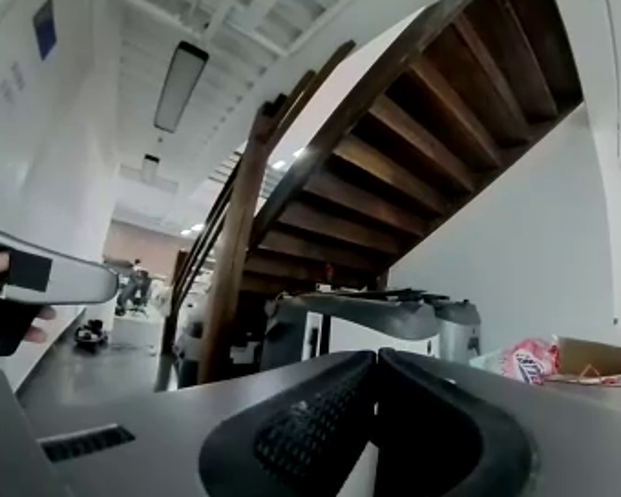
(1) Tell me how far into the scene the point at (x=574, y=280) sits, measured from the camera. Use centimetres.
Solution: ~132cm
(2) Tell me how far into the scene the point at (x=329, y=154) sits, measured from the camera. Use centimetres.
Solution: ~143cm
(3) Tell me how far into the scene the point at (x=136, y=74) sits, measured from the camera. Use centimetres.
Solution: ~218cm
(4) Tell me how far into the scene the point at (x=601, y=357) sits, measured from the camera. Use centimetres.
Solution: ~83cm
(5) Tell me how far into the scene the point at (x=411, y=201) sits, measured from the camera. Use centimetres.
Solution: ~203cm
